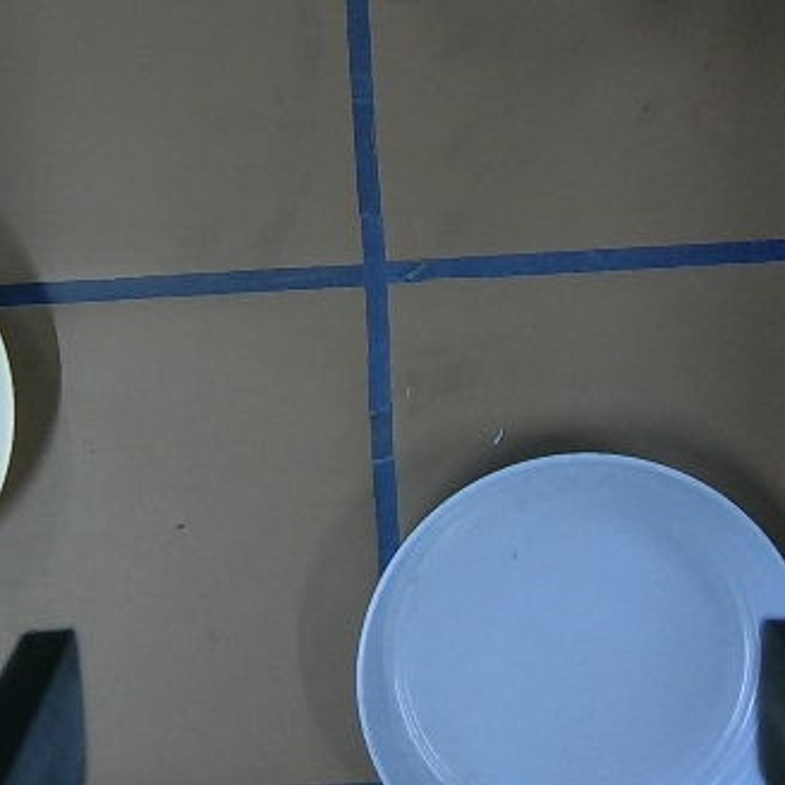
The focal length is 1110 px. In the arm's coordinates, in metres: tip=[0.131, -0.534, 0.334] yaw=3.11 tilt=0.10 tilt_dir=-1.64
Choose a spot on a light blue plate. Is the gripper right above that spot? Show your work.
Light blue plate: at (585, 635)
Going straight down, the gripper lands at: (362, 380)
Offset right in the image ≈ 0.099 m
Offset up in the image ≈ -0.118 m
Image right, in the arm's axes = (cos(yaw), sin(yaw)) = (cos(3.11), sin(3.11)) = (-1.000, 0.032)
Image up, in the arm's axes = (-sin(yaw), cos(yaw)) = (-0.032, -1.000)
Move = offset right × image right + offset up × image up = 0.099 × (-1.000, 0.032) + (-0.118) × (-0.032, -1.000) = (-0.095, 0.121) m
Target = tip + move = (0.131, -0.534) + (-0.095, 0.121) = (0.036, -0.413) m
Length of the move = √((-0.095)² + 0.121²) = 0.154 m
Lined up (within 0.02 m)? 0.154 ≥ 0.02, so no
